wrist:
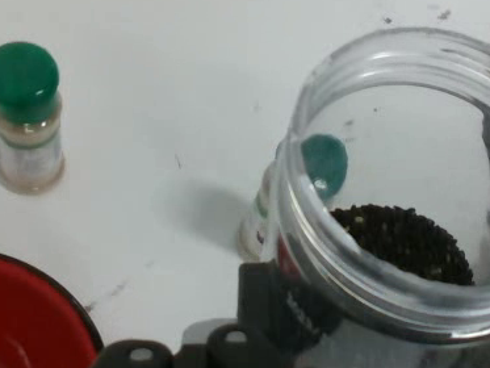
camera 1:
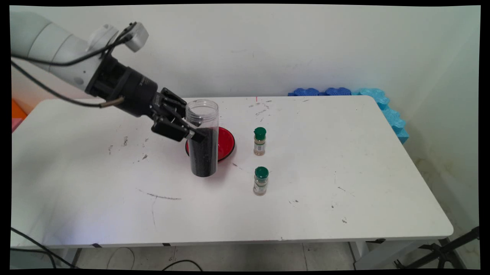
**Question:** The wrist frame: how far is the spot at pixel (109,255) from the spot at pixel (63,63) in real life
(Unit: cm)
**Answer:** 13.8 cm

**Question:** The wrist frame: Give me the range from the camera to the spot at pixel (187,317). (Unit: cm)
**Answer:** 45.6 cm

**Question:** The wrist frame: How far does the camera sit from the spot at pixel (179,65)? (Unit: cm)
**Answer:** 53.8 cm

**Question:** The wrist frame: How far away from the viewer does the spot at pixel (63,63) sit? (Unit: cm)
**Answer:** 52.2 cm

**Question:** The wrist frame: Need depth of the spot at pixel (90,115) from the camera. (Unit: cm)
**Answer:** 50.8 cm

